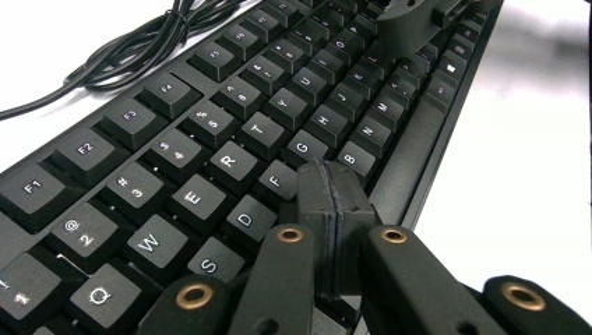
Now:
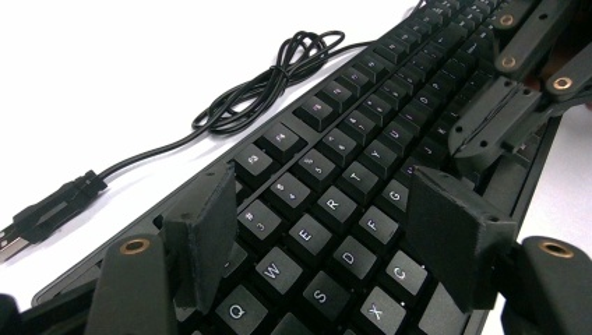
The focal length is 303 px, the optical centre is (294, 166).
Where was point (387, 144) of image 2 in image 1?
[296, 92]
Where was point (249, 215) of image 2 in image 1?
[122, 181]
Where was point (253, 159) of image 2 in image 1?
[130, 115]
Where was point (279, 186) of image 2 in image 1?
[163, 144]
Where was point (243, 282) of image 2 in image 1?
[111, 260]
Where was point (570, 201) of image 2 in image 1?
[485, 144]
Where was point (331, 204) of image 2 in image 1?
[227, 161]
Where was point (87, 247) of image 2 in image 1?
out of view
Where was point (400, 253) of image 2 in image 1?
hidden
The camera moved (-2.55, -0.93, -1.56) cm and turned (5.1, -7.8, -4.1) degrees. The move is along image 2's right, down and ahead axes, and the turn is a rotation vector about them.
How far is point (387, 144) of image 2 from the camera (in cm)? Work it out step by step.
In image 1: (296, 92)
Lens distortion: small
With the camera's turn undone = (296, 92) rotated by (-5.1, 7.8, 4.1) degrees = (341, 121)
Parallax in x = 341 - 387 = -46 px
Pixels from centre = 341 - 294 = 47 px
Depth = (focal length · move right - pixels from centre · move ahead) / parallax = (303 · (-2.55) - 47 · (-1.56)) / (-46) = (-772.65 - (-73.32)) / (-46) = -699.33 / (-46) = 15.2 cm
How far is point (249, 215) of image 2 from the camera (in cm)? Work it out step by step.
In image 1: (122, 181)
Lens distortion: small
With the camera's turn undone = (122, 181) rotated by (-5.1, 7.8, 4.1) degrees = (171, 196)
Parallax in x = 171 - 249 = -78 px
Pixels from centre = 171 - 294 = -123 px
Depth = (focal length · move right - pixels from centre · move ahead) / parallax = (303 · (-2.55) - (-123) · (-1.56)) / (-78) = (-772.65 - 191.88) / (-78) = -964.53 / (-78) = 12.4 cm
